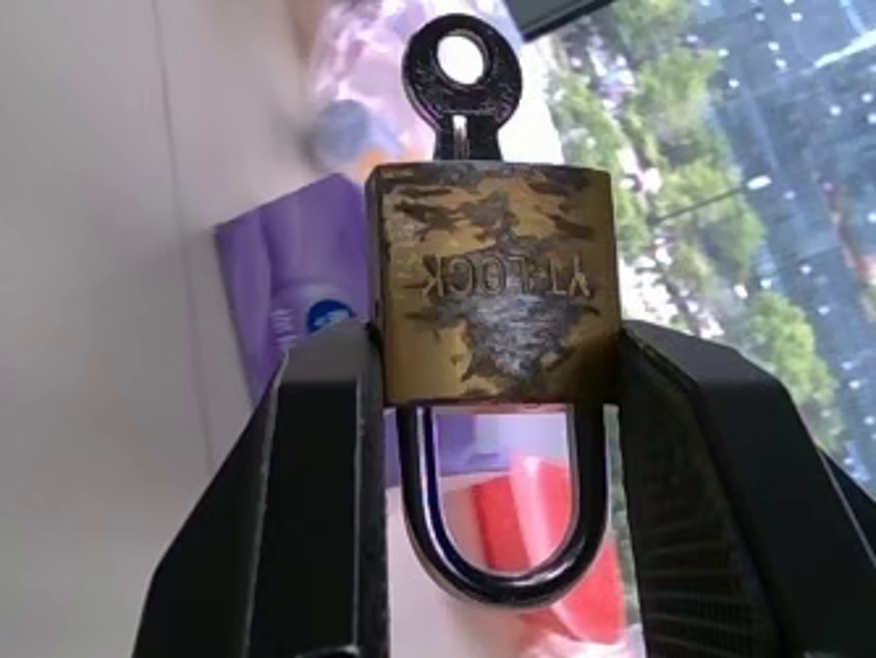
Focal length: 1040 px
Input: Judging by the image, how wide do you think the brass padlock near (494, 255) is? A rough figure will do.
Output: Approximately 2 cm.
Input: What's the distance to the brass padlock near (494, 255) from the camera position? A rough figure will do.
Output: Approximately 10 cm.
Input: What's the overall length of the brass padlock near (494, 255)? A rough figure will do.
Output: Approximately 7 cm.
